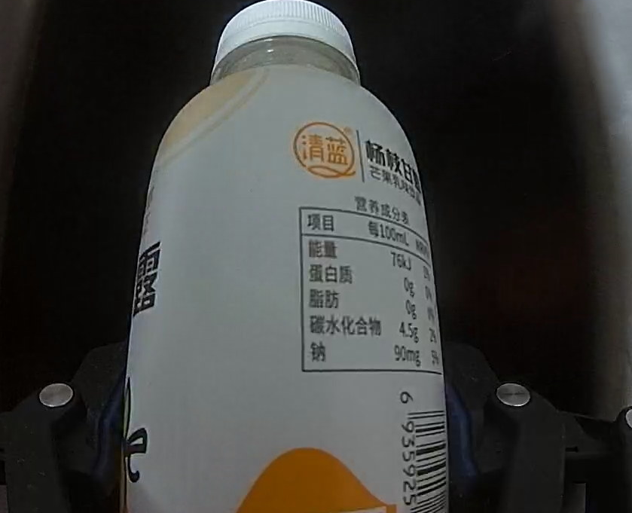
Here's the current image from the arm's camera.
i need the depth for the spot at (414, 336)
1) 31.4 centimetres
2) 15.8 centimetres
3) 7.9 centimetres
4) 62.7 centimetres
3)
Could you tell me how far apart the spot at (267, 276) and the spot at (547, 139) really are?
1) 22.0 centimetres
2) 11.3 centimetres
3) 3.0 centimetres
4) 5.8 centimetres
2)
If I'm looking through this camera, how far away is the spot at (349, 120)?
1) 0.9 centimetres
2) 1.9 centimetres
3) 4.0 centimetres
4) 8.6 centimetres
4)
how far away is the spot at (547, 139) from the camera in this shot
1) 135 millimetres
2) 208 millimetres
1)
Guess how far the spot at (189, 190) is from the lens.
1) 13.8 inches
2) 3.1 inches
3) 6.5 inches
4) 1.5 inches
2)
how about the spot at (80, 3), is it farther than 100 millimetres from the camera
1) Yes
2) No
1)
